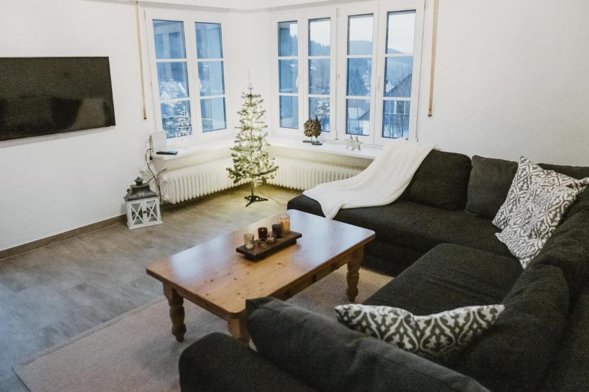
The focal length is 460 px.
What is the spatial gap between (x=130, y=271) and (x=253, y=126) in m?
2.64

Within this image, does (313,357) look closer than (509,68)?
Yes

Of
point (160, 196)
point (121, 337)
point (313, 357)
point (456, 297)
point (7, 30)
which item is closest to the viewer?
point (313, 357)

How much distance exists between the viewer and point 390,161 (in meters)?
4.16

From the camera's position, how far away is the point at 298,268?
2.59 metres

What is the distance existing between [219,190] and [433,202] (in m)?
2.82

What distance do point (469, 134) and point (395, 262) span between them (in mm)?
1701

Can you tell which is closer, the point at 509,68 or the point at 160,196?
the point at 509,68

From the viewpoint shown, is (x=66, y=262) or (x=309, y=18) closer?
(x=66, y=262)

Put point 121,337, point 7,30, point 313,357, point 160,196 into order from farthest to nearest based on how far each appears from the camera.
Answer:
point 160,196 > point 7,30 > point 121,337 > point 313,357

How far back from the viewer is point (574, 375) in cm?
139

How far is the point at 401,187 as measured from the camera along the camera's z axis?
3.88m

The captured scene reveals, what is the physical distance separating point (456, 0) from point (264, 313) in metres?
3.79

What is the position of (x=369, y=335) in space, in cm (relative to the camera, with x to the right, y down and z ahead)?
(24, 44, 145)

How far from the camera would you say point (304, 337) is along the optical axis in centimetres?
137

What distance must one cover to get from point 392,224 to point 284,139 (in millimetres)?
2773

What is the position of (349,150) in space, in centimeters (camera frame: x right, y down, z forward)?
(61, -50, 507)

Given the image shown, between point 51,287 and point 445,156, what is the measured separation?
10.8ft

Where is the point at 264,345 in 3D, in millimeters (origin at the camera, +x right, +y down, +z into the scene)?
(-97, 476, 1463)

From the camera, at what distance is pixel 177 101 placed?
5.15 metres

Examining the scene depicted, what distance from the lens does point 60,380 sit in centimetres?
244

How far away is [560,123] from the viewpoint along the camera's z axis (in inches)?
153

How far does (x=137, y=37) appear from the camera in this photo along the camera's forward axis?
4606 mm
